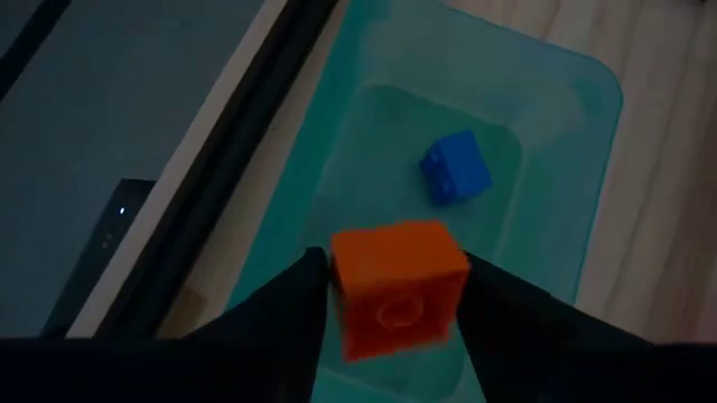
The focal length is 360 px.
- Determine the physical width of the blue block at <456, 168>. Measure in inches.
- approx. 1.3 in
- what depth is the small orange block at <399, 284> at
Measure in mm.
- approx. 83 mm
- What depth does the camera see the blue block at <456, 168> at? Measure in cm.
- approx. 17.9 cm
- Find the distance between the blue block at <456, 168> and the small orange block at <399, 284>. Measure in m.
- approx. 0.109 m
